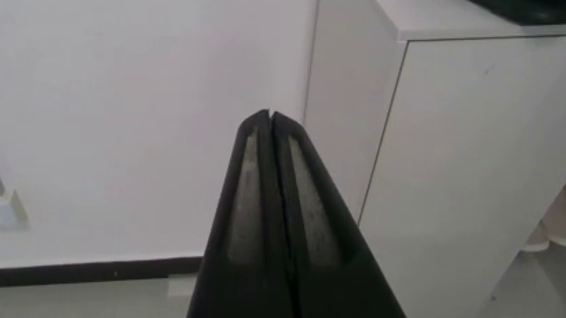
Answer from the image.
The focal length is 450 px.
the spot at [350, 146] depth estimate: 602 mm
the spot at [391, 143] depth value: 508 mm
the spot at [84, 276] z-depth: 1097 mm
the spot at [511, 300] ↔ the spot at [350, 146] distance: 692 mm
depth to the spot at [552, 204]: 920 mm
